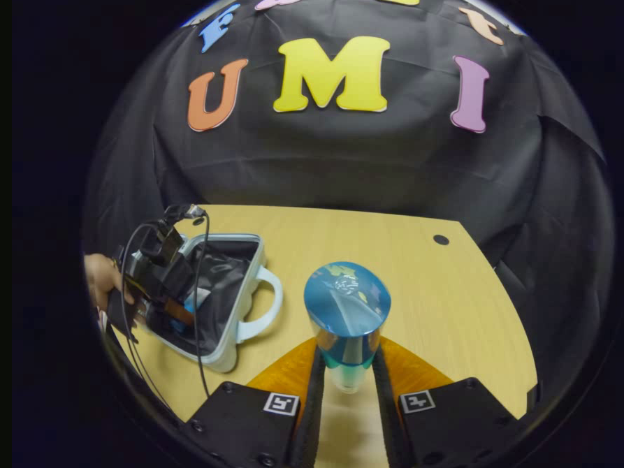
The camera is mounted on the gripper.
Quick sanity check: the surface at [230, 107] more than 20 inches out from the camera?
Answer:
Yes
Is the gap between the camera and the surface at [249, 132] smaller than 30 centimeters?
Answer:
No
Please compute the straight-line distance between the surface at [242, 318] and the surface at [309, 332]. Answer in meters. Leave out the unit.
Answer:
0.121
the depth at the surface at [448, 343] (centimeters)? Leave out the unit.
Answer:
28.7
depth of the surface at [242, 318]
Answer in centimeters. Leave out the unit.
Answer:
33.0
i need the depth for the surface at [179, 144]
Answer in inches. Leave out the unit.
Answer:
29.1
